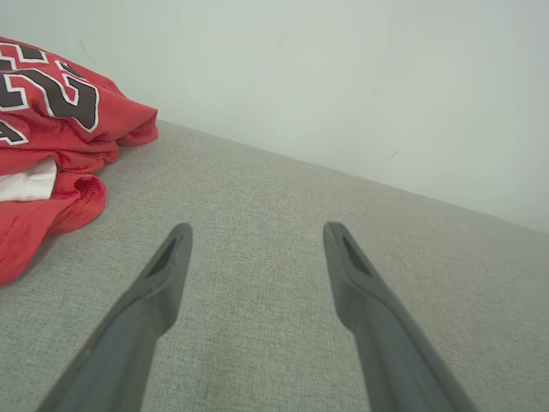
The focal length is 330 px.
How do the point at <242, 256> and the point at <177, 392> compare, which is closer to the camera?
the point at <177, 392>
How far off is the point at <335, 402> from whoever took this picture in millimetres? No need to be exact. Write numbers in words.
one hundred ninety-four millimetres
The point at <515, 183> is how far from the point at <312, 256> in millimetres? No need to be exact. Write numbers in words.
six hundred three millimetres
